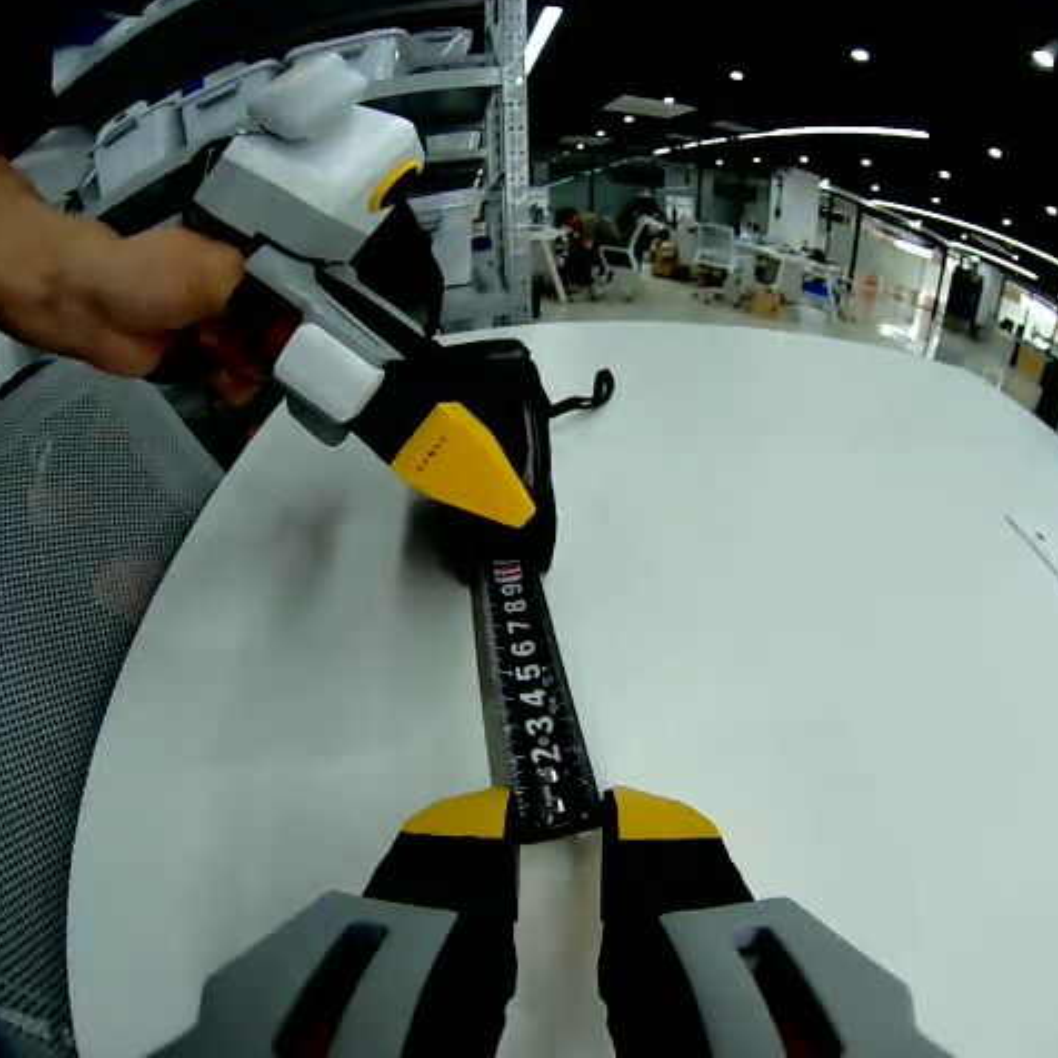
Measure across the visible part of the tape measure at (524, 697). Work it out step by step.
Real size: about 2.4 cm
Edges: (489, 704), (567, 690)
Apparent size = sqrt((567 - 489)^2 + (704 - 690)^2) = 79 px
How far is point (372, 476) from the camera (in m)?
0.27
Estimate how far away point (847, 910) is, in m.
0.09
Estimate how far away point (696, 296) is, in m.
3.81
